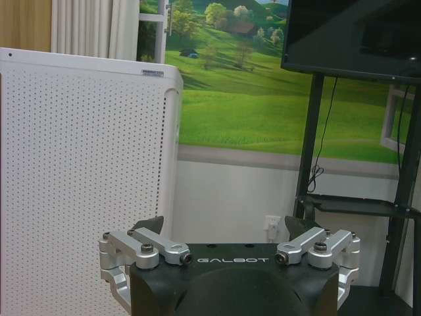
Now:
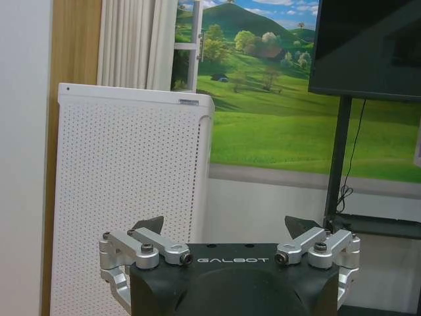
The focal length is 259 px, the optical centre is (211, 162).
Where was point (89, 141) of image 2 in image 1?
[39, 117]
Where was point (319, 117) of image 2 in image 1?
[291, 97]
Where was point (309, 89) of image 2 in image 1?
[281, 66]
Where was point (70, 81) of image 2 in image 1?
[14, 47]
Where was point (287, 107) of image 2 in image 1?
[259, 86]
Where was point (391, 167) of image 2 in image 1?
[359, 147]
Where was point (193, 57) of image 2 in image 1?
[161, 30]
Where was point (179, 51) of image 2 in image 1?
[144, 23]
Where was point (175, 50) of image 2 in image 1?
[141, 21]
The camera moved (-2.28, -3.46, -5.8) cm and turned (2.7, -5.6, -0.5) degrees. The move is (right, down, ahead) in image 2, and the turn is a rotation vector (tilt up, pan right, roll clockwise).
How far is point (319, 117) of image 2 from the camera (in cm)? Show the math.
Same point in image 1: (291, 97)
Lens distortion: small
With the camera's turn undone = (291, 97) rotated by (-2.7, 5.6, 0.5) degrees = (319, 109)
Disparity in y = 109 - 117 = -8 px, too small to triangulate
Depth by eye: about 134.5 cm
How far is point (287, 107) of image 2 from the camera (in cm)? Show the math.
Same point in image 1: (259, 86)
Lens distortion: small
With the camera's turn undone = (259, 86) rotated by (-2.7, 5.6, 0.5) degrees = (286, 98)
Disparity in y = 98 - 107 = -9 px, too small to triangulate
Depth by eye: about 135.6 cm
